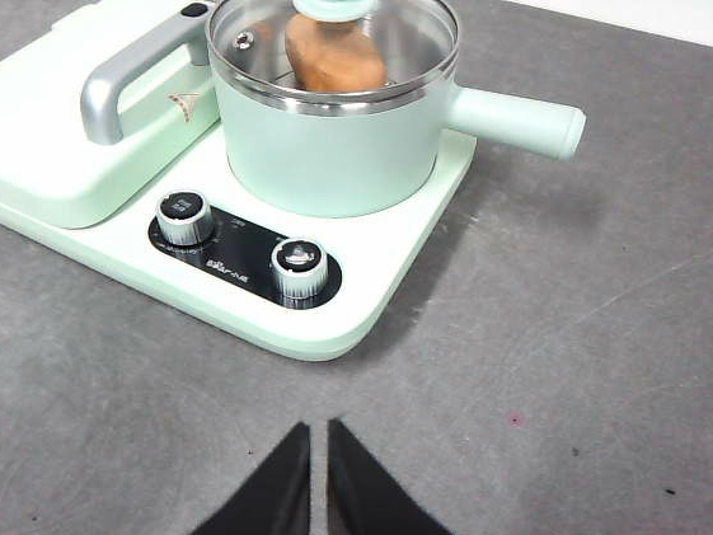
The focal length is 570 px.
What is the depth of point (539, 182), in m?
0.485
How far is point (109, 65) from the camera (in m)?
0.362
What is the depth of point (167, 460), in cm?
33.6
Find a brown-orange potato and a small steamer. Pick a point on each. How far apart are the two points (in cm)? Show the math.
Brown-orange potato: at (336, 57), depth ≈ 35.8 cm
Small steamer: at (333, 148), depth ≈ 33.8 cm
Gap in the image plane ≈ 6.1 cm
Depth gap = 35.8 − 33.8 = 2.0 cm
Distance = √(gap in the image plane² + depth gap²) = √(6.1² + 2.0²) = 6.4 cm
